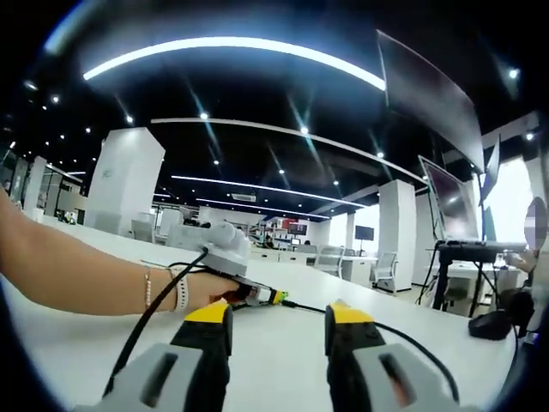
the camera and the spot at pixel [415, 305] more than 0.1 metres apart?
Yep.
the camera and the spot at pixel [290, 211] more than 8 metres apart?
Nope.
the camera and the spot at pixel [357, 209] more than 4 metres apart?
Yep.
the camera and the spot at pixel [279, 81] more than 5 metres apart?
Nope.
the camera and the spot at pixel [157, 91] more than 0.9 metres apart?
Yep.
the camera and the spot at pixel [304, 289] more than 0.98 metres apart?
Nope.
